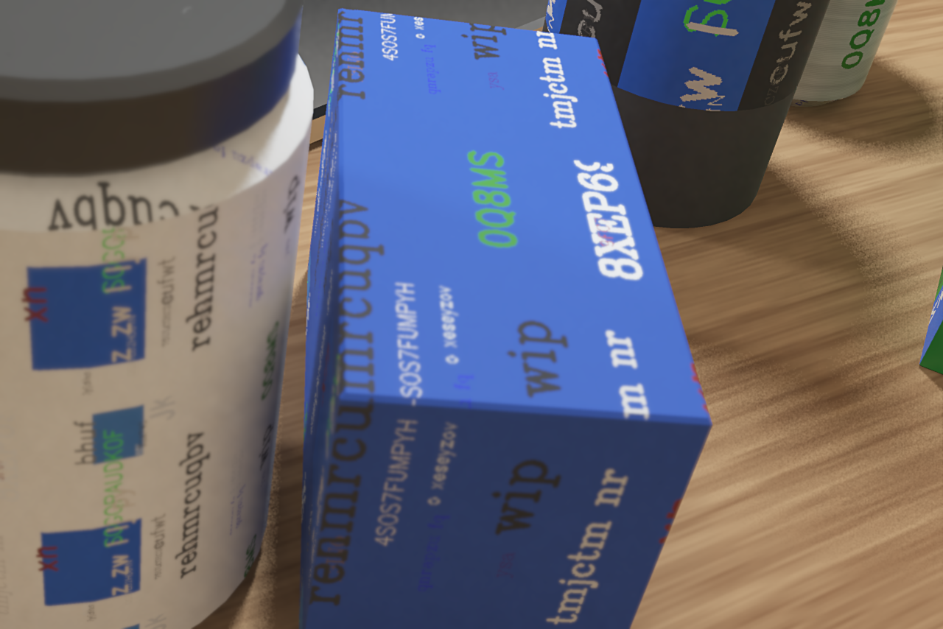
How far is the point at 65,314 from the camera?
0.18m

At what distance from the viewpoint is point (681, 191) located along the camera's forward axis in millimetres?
378

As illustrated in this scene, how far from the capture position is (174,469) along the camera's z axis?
8.47 inches

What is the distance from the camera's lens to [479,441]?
211mm

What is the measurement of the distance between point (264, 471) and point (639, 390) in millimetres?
75

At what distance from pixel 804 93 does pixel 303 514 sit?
253mm

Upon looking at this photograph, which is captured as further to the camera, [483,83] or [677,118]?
[677,118]

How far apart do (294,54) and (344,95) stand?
0.233ft

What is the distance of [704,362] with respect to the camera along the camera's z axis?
342 mm

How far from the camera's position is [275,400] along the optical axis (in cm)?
23.7

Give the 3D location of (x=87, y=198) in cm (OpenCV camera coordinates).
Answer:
(-5.1, -1.5, 17.7)

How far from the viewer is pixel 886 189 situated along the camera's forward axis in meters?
0.42

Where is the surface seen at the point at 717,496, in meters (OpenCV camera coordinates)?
(0.056, 0.042, 0.306)

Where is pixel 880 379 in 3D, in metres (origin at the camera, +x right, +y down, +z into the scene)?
(0.107, 0.017, 0.349)

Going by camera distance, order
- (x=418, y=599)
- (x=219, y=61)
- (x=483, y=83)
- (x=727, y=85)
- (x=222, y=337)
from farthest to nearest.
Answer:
(x=727, y=85), (x=483, y=83), (x=418, y=599), (x=222, y=337), (x=219, y=61)

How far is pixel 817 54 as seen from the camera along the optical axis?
43.5cm

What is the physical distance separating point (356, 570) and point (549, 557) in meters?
0.03

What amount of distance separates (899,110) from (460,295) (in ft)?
0.96

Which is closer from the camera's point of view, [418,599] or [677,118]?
[418,599]

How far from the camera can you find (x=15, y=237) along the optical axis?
17.5 centimetres

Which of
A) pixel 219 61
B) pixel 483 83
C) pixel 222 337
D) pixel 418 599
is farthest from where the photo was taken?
pixel 483 83

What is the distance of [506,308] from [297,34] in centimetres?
5.9
